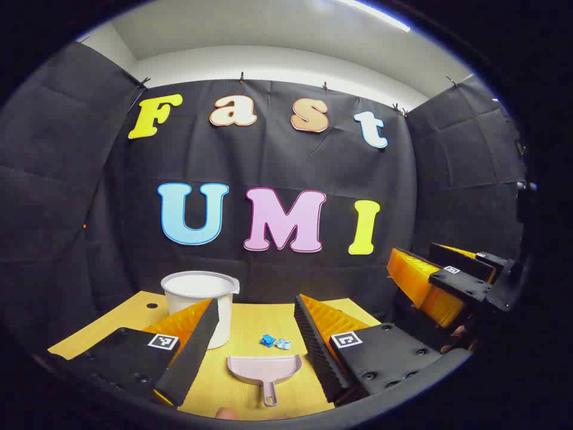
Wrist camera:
Need depth of the surface at (233, 108) from the camera.
(a) 28.8 centimetres
(b) 13.2 centimetres
(c) 63.1 centimetres
(d) 6.0 centimetres
Answer:
(c)
camera to the surface at (170, 262) distance pls
(a) 34.8 centimetres
(b) 58.5 centimetres
Answer:
(b)
Let me know whether the surface at (183, 157) is farther from the camera than 80 centimetres.
(a) No
(b) Yes
Answer:
(a)
Does the surface at (178, 230) lie farther from the camera than the surface at (302, 270)?
(a) Yes
(b) No
Answer:
(b)
what is distance of the surface at (247, 221) to the camera
(a) 65.0 centimetres
(b) 123.3 centimetres
(c) 34.3 centimetres
Answer:
(a)
